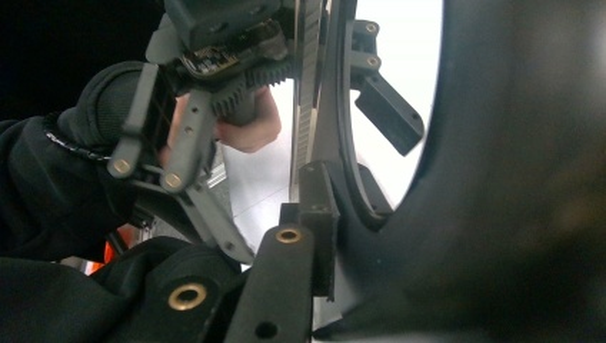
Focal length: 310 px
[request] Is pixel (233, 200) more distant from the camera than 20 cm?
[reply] Yes
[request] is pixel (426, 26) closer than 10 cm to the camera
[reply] No
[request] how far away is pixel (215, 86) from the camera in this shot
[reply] 14.4 cm
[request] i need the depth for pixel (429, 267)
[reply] 5.3 cm
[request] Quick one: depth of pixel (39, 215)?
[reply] 27.6 cm
